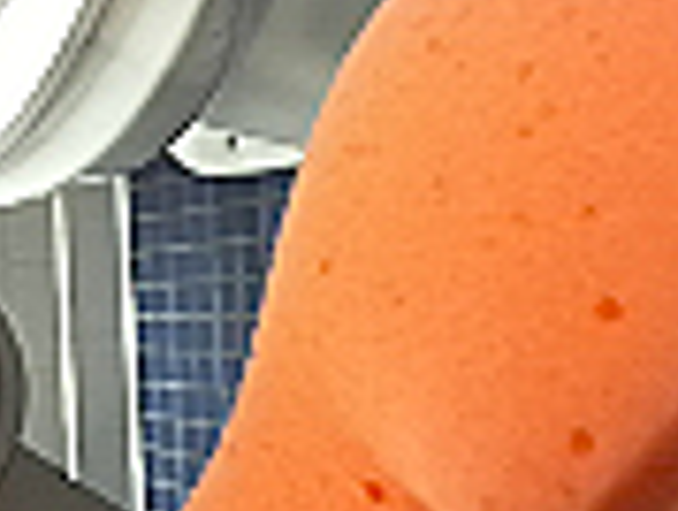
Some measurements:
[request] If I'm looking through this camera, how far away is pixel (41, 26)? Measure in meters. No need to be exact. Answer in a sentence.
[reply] Pixel (41, 26) sits 0.37 m from the camera.
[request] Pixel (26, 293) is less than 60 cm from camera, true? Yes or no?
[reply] no
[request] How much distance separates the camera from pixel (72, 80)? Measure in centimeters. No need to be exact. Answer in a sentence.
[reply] Pixel (72, 80) has a depth from the camera of 40 cm.
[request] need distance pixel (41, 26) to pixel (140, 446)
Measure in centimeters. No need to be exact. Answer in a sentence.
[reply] Pixel (140, 446) lies at a distance from pixel (41, 26) of about 83 cm.
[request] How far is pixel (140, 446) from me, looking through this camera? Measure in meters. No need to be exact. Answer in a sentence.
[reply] Pixel (140, 446) appears at a camera distance of 1.07 m.
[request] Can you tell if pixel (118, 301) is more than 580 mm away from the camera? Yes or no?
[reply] yes
